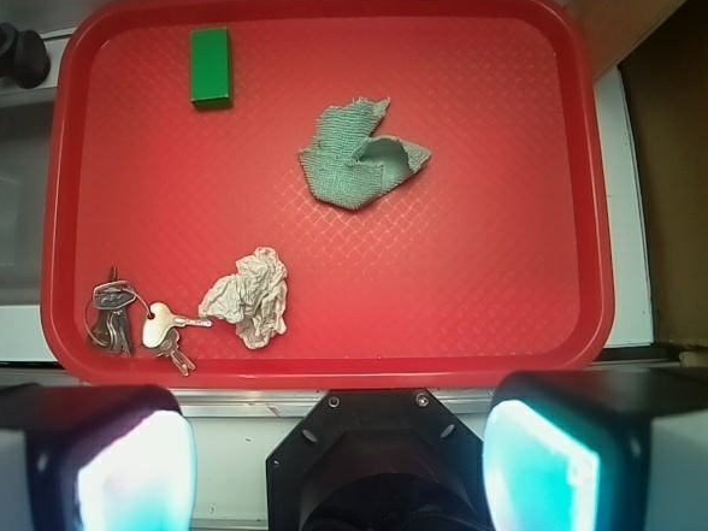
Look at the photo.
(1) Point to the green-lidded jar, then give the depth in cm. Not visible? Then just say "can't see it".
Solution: can't see it
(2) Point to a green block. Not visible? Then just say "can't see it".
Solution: (211, 68)
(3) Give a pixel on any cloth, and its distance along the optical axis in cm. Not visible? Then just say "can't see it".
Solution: (354, 166), 30 cm
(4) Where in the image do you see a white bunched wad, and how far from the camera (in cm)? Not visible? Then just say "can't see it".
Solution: (252, 295), 28 cm
